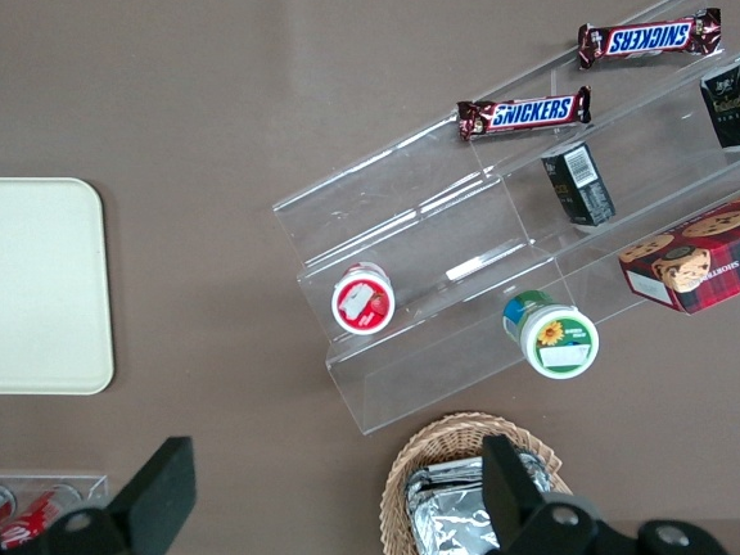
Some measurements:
farther from camera: the spot at [306, 63] than the spot at [275, 509]?
no
depth from camera for the spot at [401, 470]
(Unit: centimeters)
59.0 centimeters
Report the depth value at the spot at [294, 306]. (Unit: centimeters)
58.9 centimeters
What distance is the spot at [229, 203] from the camera at (centimeters)?
56.9 centimeters
dist the spot at [175, 352] to the spot at [229, 203] (centimeters)?
18.9 centimeters
